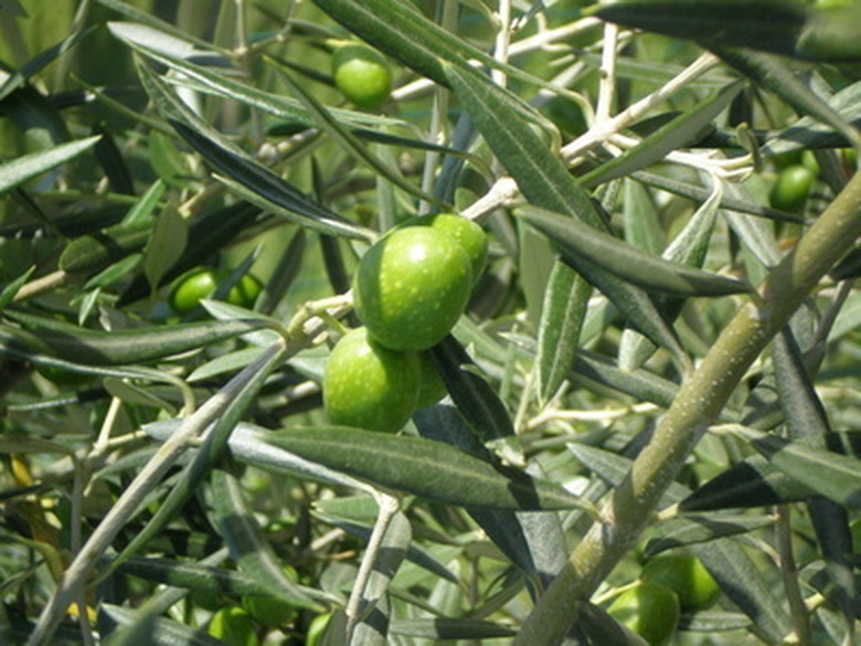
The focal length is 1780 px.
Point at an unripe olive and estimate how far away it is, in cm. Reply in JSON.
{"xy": [412, 287], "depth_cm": 30.6}
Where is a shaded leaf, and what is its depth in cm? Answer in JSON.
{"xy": [424, 468], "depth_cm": 30.5}
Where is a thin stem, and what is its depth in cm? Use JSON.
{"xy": [370, 559], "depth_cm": 34.3}
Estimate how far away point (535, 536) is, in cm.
35.9
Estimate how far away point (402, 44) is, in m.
0.35
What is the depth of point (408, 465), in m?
0.30
